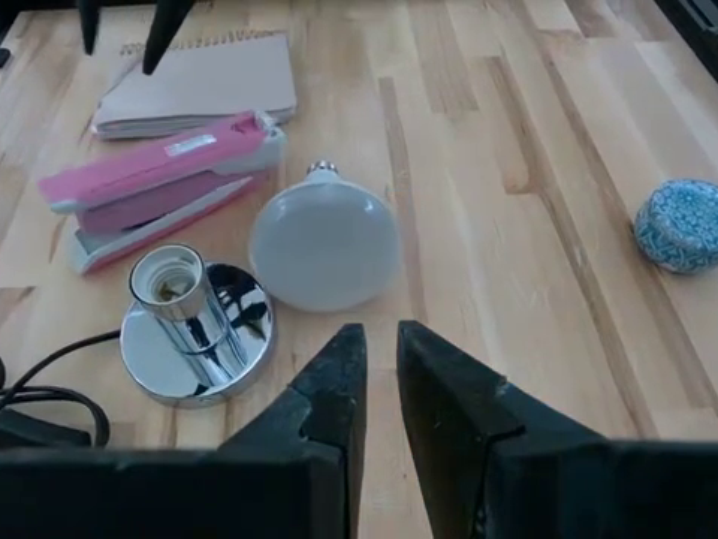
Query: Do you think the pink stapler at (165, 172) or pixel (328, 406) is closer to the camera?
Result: Pixel (328, 406)
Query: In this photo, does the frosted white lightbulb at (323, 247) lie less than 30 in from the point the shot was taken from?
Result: Yes
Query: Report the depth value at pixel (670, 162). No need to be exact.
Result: 16 in
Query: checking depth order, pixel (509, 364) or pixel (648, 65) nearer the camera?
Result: Pixel (509, 364)
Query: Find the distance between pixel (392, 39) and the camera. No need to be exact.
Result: 20 in
